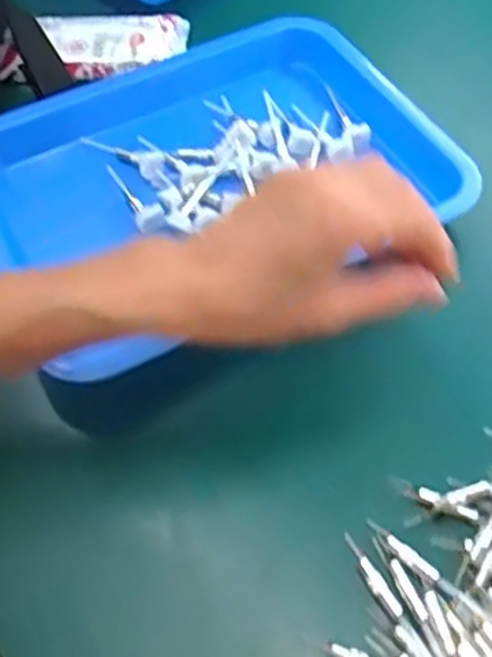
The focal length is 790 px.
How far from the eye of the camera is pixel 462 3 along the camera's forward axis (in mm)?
697

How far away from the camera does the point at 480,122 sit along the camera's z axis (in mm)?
611

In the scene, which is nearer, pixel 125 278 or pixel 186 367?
pixel 125 278

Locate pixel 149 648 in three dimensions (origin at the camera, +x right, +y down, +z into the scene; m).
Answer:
(-0.042, 0.141, 0.361)

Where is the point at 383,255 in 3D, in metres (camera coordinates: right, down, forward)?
(0.061, -0.032, 0.345)

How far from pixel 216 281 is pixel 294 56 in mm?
308

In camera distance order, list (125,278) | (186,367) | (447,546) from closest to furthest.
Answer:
(125,278) < (447,546) < (186,367)

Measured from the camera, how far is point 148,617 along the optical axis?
0.371 metres

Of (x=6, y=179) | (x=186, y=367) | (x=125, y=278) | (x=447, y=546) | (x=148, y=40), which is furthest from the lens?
(x=148, y=40)

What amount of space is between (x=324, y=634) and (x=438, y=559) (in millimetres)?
62

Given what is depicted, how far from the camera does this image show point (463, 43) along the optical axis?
2.189 feet

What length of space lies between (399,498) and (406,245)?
0.411 feet

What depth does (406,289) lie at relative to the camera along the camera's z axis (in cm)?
35.8

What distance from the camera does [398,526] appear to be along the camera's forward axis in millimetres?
378

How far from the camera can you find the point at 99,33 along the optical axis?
592mm

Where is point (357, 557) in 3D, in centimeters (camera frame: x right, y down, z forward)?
(5.2, 10.5, 37.1)

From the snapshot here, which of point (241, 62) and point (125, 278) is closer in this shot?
point (125, 278)

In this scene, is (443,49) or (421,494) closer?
(421,494)

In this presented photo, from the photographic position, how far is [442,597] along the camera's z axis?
1.154 feet

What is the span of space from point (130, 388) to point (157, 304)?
10.0cm

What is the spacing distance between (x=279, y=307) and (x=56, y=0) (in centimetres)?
39.2

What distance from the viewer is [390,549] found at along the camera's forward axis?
14.57 inches

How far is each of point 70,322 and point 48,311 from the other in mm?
10
